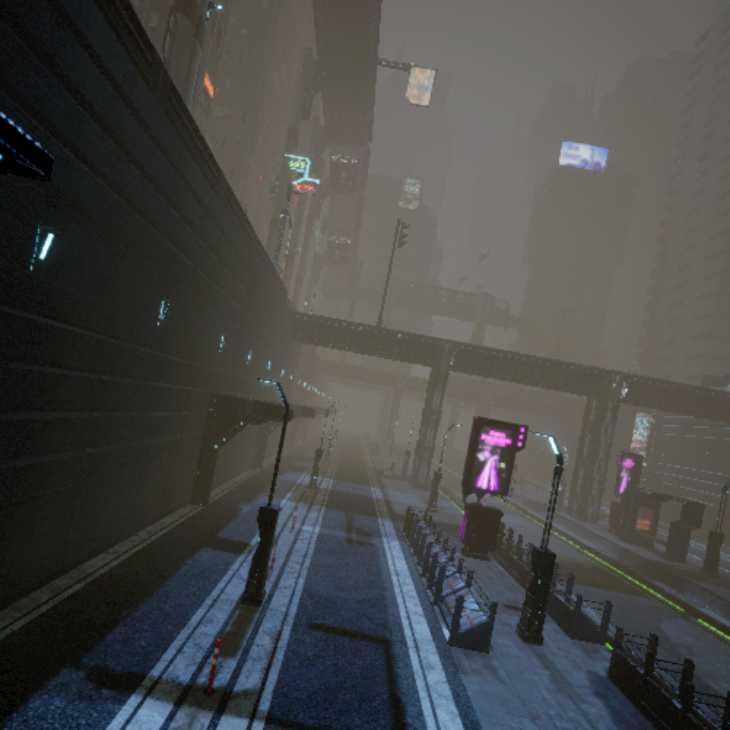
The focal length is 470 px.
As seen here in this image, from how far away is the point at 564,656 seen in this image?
11.9m

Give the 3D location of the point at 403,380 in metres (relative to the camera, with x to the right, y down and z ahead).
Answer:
(5.82, 2.66, 73.13)

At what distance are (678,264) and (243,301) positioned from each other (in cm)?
8163

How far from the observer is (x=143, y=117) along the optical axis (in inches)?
446

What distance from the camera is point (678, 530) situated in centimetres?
2811

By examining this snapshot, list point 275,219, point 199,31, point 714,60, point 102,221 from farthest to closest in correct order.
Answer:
point 714,60, point 275,219, point 199,31, point 102,221

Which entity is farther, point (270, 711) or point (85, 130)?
point (85, 130)

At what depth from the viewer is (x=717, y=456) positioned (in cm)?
4351

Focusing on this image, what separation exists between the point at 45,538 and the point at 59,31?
10.0m

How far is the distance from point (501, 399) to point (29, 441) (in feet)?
230

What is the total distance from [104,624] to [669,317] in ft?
293

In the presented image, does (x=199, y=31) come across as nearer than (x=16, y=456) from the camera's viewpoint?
No

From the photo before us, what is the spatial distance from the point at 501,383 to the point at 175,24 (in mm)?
61701

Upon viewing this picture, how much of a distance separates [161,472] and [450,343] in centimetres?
2686

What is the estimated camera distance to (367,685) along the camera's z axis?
28.7 feet

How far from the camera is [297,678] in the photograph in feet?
27.9

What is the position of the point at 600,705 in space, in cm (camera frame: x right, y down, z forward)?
(511, 743, 984)

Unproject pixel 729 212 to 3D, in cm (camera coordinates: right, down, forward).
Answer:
(5209, -2149, 7209)

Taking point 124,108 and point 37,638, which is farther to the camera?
point 124,108

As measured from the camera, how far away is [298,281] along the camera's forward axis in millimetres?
65925

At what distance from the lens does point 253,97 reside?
49.8 meters

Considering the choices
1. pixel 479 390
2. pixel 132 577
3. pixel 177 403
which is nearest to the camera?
pixel 132 577

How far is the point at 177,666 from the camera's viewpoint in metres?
8.08
